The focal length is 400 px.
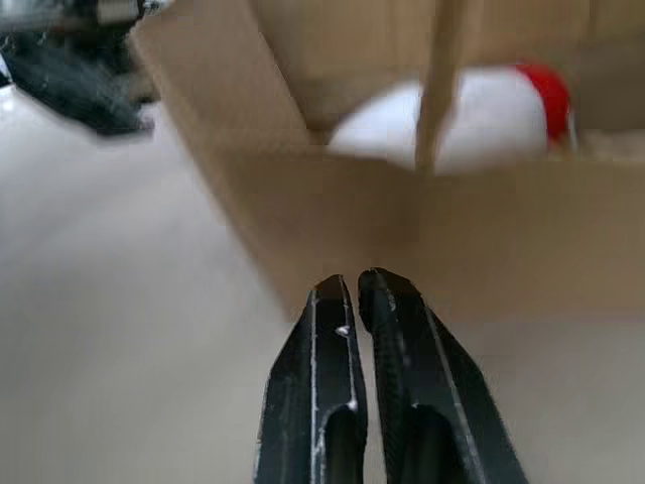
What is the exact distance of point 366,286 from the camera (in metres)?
0.087

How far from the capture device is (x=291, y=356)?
6.7 centimetres

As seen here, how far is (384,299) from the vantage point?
0.254 ft

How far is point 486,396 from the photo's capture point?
6.2cm

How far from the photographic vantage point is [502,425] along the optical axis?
59 mm

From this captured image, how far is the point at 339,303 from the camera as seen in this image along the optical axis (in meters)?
0.078

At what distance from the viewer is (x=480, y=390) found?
62 millimetres

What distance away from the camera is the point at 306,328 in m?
0.072

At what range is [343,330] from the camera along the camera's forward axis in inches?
2.78
